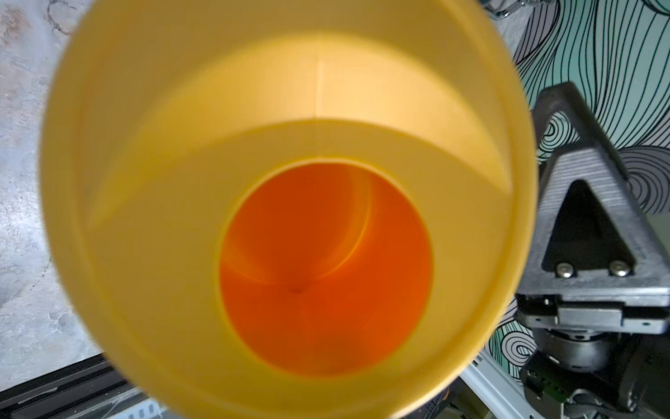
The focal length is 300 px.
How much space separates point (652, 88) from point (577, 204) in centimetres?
56.0

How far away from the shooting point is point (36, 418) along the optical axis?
287mm

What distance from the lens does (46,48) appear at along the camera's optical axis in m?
0.189

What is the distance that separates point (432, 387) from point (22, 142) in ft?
0.922

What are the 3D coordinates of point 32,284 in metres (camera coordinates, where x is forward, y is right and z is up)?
(0.239, -0.248, -0.058)

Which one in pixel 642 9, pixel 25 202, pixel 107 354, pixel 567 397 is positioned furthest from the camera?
pixel 642 9

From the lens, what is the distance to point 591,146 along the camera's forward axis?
0.453 feet

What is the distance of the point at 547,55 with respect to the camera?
0.600 metres

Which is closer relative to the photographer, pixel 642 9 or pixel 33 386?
pixel 33 386

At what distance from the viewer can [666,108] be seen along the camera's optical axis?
1.660ft

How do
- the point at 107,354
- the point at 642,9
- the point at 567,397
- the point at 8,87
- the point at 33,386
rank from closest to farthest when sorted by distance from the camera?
the point at 107,354, the point at 8,87, the point at 567,397, the point at 33,386, the point at 642,9

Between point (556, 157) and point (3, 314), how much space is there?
39.6cm

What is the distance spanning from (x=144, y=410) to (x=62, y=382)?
11.5cm

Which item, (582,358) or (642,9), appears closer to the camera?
(582,358)

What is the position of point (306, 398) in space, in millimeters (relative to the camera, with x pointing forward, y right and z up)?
(68, -7, -40)

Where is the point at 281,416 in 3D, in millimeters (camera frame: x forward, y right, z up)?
(65, -12, -42)

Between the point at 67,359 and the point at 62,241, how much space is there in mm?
329

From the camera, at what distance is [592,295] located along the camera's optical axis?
158 millimetres

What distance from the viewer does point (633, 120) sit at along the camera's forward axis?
534mm

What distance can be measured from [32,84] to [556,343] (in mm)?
395

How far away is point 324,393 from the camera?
6.9 cm

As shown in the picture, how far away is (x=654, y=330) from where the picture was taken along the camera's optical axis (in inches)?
6.21

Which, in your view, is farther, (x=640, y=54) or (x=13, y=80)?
(x=640, y=54)
